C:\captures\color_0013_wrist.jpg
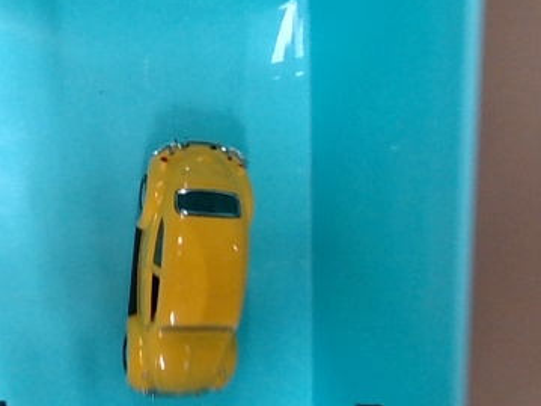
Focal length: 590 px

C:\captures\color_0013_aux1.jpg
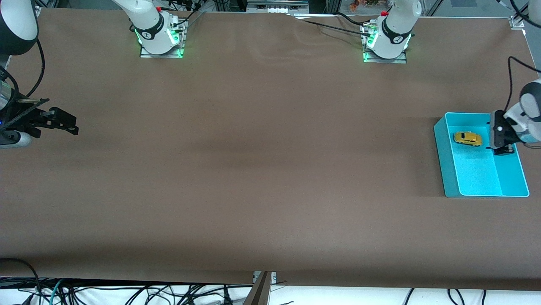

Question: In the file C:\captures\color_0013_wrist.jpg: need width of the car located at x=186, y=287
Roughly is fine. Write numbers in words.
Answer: five centimetres

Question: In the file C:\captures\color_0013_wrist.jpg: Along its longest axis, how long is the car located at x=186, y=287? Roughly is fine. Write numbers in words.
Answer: ten centimetres

